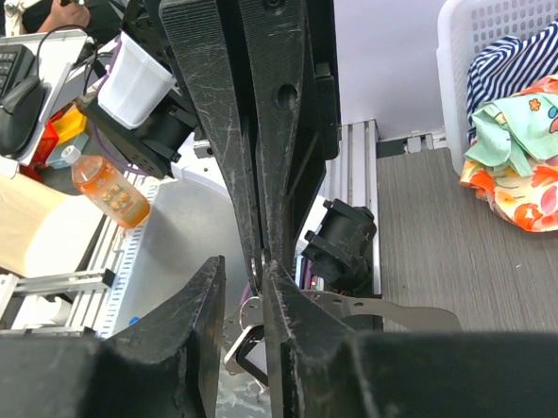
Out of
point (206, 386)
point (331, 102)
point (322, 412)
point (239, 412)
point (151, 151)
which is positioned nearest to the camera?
point (322, 412)

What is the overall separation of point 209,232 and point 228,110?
0.612 metres

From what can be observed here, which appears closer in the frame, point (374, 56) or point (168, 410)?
point (168, 410)

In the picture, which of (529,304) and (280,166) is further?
(529,304)

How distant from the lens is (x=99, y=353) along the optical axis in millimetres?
35

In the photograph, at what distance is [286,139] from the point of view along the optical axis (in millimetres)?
158

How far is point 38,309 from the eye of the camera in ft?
2.630

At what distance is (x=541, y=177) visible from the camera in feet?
1.746

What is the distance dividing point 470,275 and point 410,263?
0.251ft

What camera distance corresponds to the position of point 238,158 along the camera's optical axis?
0.161 m

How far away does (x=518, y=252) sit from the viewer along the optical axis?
53.9cm

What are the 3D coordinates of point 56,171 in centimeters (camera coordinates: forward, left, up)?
(263.9, 149.7, 25.4)

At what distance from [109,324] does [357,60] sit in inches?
24.50

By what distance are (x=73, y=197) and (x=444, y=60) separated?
5.159 ft

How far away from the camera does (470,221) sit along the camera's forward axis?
23.11 inches

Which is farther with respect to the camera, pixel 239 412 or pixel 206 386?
pixel 239 412

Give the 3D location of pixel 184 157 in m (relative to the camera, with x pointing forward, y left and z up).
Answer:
(0.496, 0.116, 0.064)

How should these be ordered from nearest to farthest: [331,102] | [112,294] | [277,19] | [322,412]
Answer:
[322,412]
[277,19]
[331,102]
[112,294]

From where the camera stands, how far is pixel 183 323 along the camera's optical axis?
0.084 metres

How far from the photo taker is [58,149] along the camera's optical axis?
2748mm

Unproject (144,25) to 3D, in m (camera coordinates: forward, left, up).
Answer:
(0.281, 0.094, 0.129)

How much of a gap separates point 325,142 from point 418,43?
0.508m

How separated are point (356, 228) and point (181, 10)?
0.383 m
